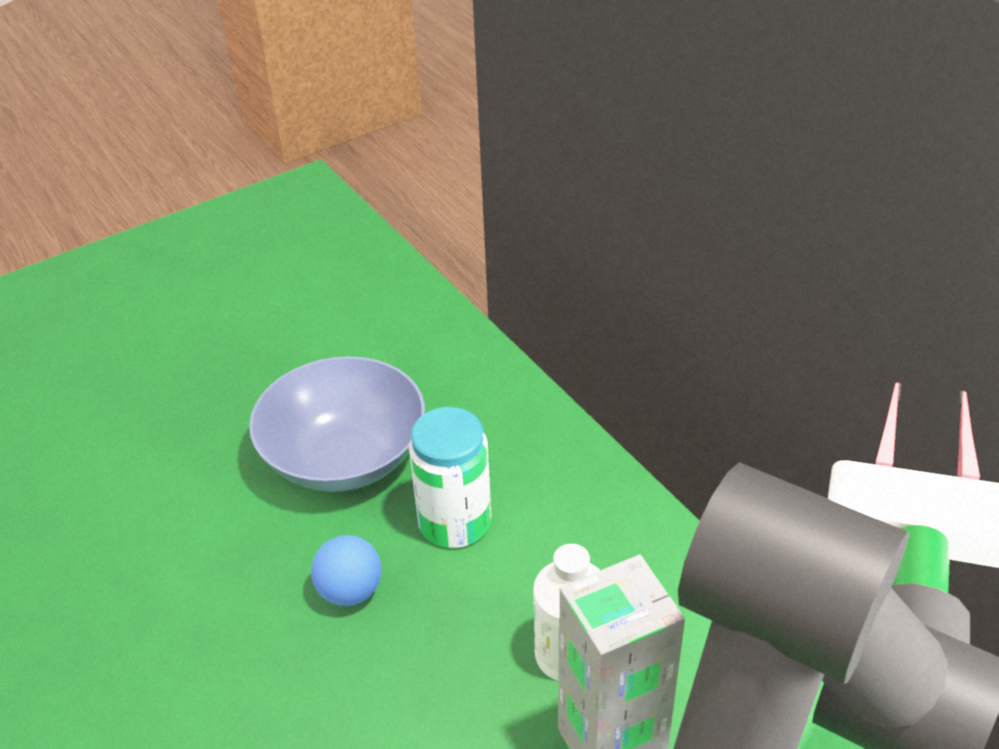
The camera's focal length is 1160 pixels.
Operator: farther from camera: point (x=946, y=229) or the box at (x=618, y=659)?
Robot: Point (x=946, y=229)
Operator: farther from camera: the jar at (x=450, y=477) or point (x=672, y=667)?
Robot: The jar at (x=450, y=477)
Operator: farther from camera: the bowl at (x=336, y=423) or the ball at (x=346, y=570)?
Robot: The bowl
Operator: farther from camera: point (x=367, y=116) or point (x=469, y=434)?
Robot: Point (x=367, y=116)
